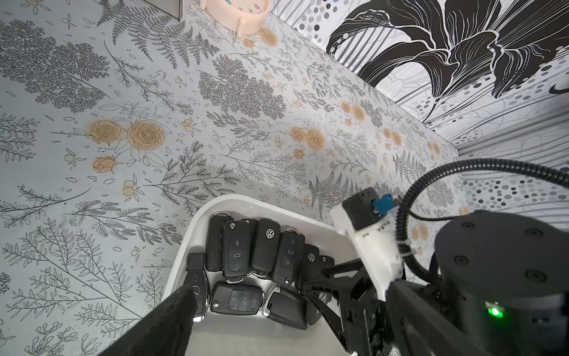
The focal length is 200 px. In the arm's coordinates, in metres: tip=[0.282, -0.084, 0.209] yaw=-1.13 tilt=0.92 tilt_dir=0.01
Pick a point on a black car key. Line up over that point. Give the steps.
Black car key: pixel (236, 299)
Where the gripper would land: (216, 269)
Offset right in the picture ≈ 0.027 m
Offset up in the picture ≈ -0.035 m
Picture right, in the arm's axes = (cos(yaw), sin(yaw)) = (cos(-1.13), sin(-1.13)) = (0.427, -0.904)
Picture up, in the arm's axes = (-sin(yaw), cos(yaw)) = (0.904, 0.427)
Move = offset right × picture right + offset up × picture up = 0.027 × (0.427, -0.904) + (-0.035) × (0.904, 0.427) = (-0.020, -0.039) m
New position = tip + move = (0.282, -0.084) + (-0.020, -0.039) = (0.262, -0.123) m
Distance to move = √((-0.020)² + (-0.039)²) = 0.044 m
Lined up before the move (within 0.02 m)? 0.044 ≥ 0.02, so no
